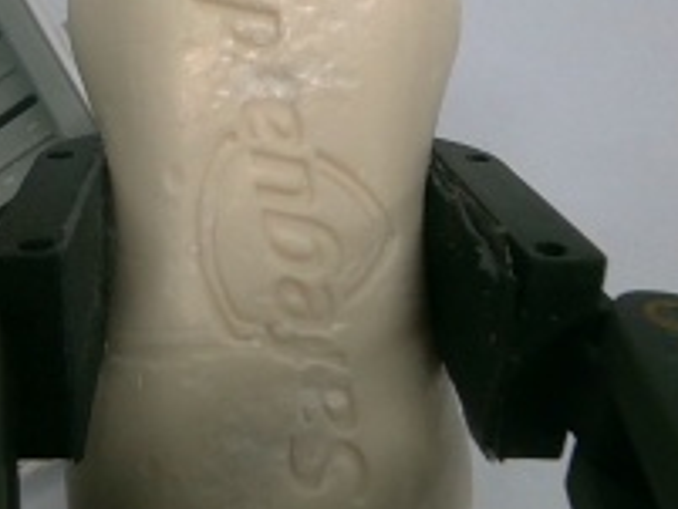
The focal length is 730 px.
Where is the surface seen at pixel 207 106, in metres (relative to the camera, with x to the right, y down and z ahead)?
(-0.015, -0.016, 0.079)

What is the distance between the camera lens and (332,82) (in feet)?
0.268

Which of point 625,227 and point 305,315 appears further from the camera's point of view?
point 625,227

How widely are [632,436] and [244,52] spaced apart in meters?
0.053

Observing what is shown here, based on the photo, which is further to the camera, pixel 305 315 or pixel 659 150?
pixel 659 150

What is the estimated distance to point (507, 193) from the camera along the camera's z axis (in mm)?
92

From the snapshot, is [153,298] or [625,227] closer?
[153,298]

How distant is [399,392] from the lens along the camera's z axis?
0.089 meters

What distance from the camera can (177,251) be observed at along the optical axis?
0.081 meters

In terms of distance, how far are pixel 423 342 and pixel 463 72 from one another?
0.414 feet

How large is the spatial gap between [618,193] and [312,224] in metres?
0.147

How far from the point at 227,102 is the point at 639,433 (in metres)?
0.050

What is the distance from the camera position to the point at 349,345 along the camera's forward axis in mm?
85

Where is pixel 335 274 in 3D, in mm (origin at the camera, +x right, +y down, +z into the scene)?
(-1, 2, 85)

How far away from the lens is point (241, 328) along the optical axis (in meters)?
0.081

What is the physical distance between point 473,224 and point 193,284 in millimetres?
33

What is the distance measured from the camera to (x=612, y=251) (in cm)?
20.7

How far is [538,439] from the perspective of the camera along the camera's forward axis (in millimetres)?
85

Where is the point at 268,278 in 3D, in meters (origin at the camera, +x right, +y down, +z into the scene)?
(-0.008, 0.003, 0.082)

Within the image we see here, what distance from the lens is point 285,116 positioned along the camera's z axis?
0.265 feet

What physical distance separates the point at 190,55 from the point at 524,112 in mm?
145
